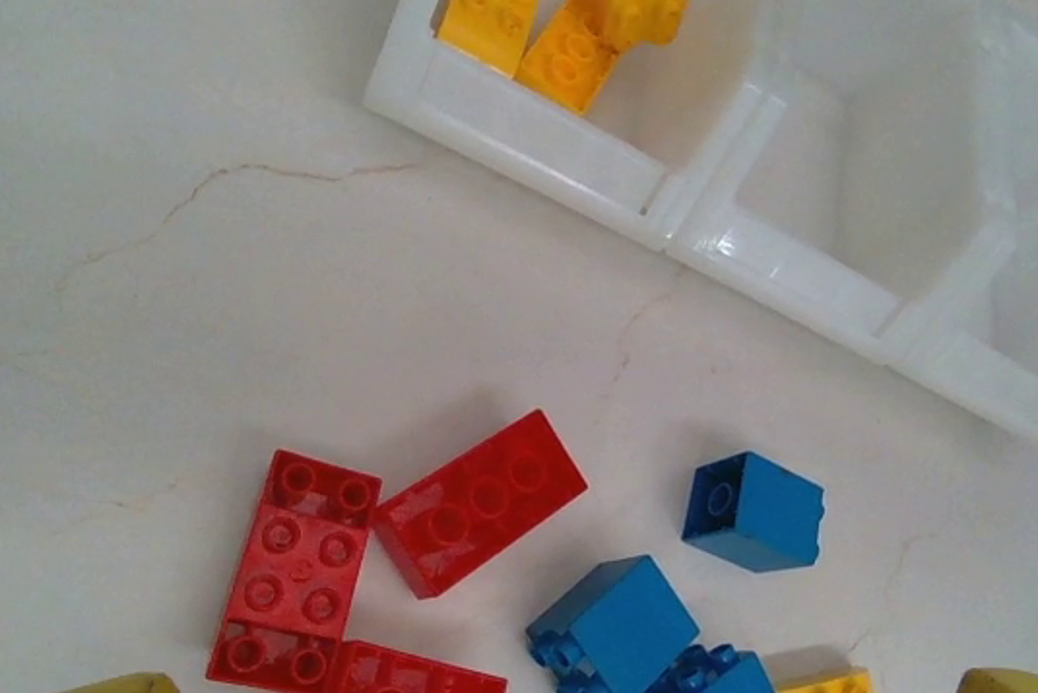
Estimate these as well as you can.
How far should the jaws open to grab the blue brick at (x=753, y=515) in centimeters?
5.0 cm
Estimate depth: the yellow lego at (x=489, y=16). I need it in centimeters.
28.9 cm
